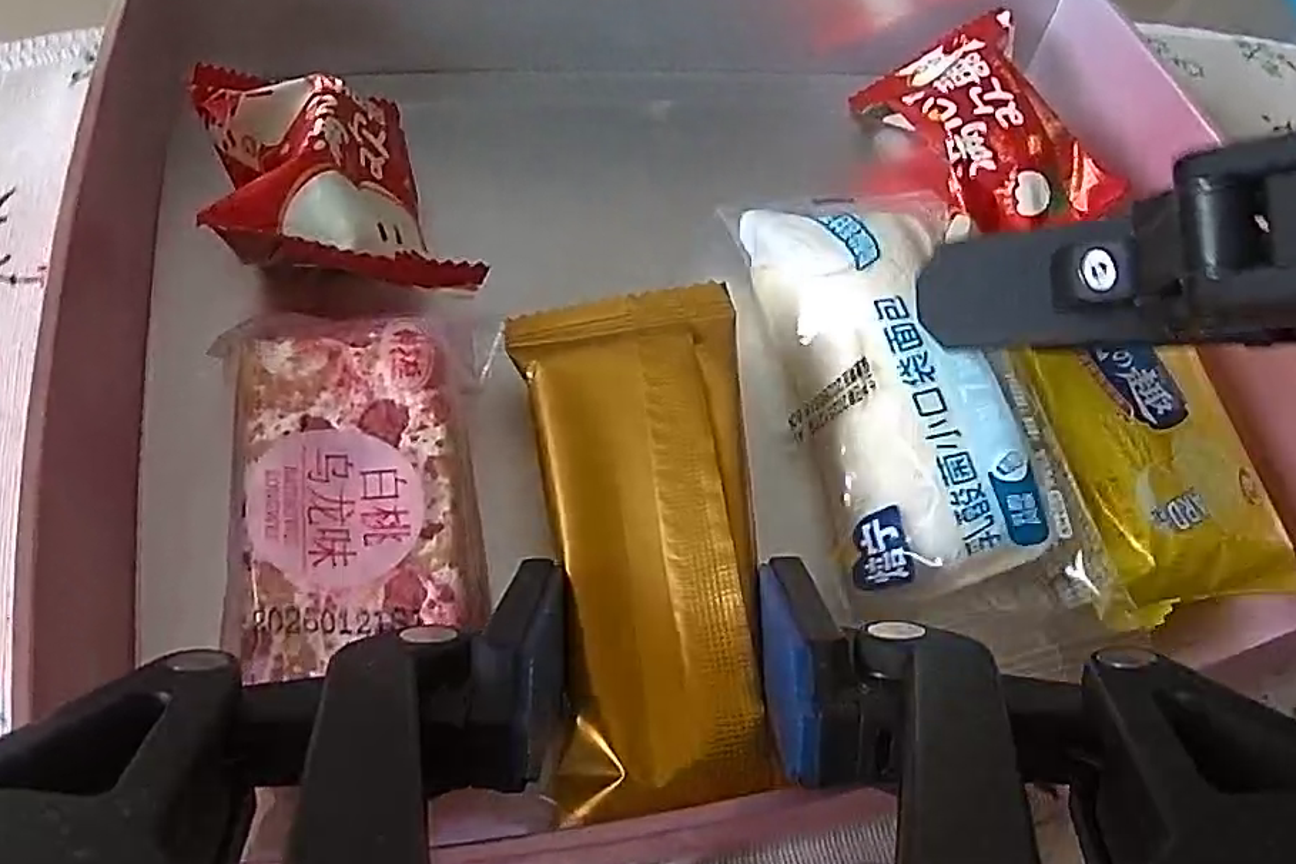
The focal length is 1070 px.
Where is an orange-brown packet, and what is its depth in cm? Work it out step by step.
Pixel: (633, 384)
Edge pixels: (563, 562), (753, 542)
Size in pixels = sqrt((753 - 563)^2 + (562 - 542)^2) = 191 px
True size: about 2.7 cm
Distance from the camera = focal length * true size / size in pixels = 1070 * 2.7 / 191 = 15.1 cm
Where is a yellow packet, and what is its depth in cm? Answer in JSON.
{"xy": [1186, 519], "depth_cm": 18.0}
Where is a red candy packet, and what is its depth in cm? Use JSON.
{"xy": [315, 158], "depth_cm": 18.1}
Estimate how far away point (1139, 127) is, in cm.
25.8
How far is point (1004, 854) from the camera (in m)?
0.065
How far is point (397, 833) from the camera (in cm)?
6.9
